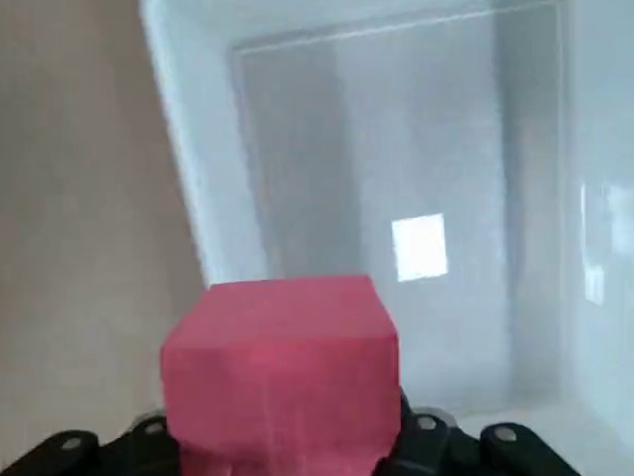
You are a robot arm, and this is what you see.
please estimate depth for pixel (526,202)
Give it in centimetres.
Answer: 29.3 cm
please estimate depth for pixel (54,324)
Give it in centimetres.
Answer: 32.0 cm
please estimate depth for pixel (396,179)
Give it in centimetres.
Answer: 28.9 cm
